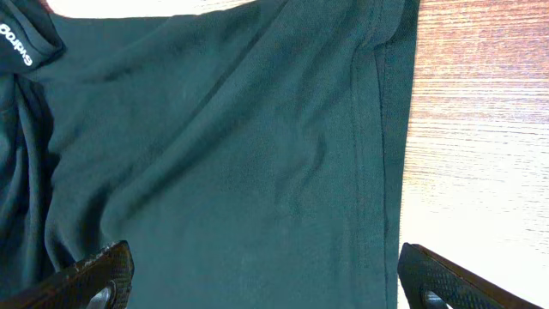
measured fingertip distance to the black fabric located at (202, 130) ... 6.6 inches.
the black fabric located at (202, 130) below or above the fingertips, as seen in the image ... Above.
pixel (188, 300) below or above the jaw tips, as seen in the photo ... Below.
